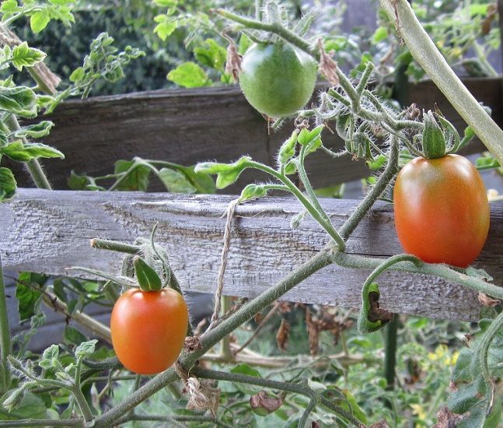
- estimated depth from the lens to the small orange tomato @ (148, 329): 0.44 m
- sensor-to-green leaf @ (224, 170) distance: 0.44 m
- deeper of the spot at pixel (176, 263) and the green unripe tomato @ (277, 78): The spot at pixel (176, 263)
